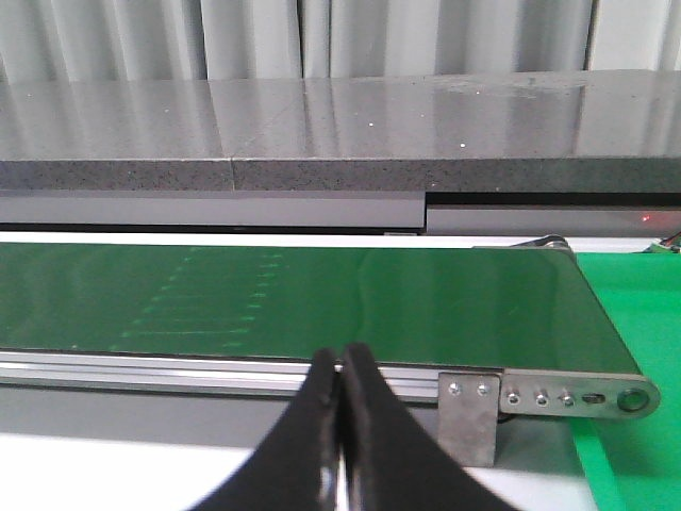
jaw alignment to the bracket @ (x=466, y=394):
6.9 cm to the right / 10.9 cm down
range to the bracket @ (x=466, y=394):
29.1 cm
